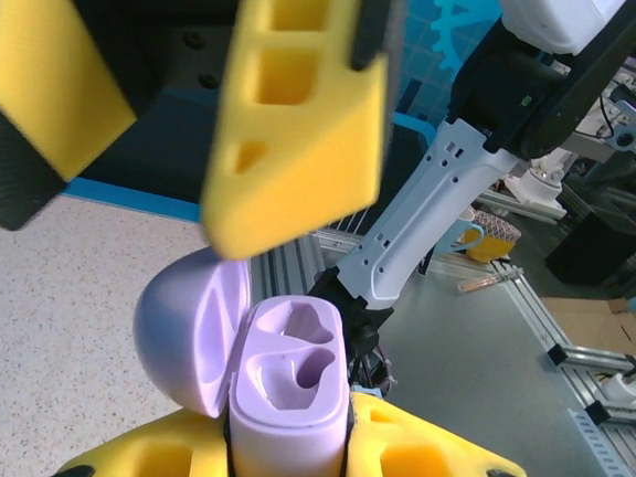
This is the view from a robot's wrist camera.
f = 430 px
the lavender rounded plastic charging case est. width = 4.5 centimeters
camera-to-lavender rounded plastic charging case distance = 7.7 centimeters
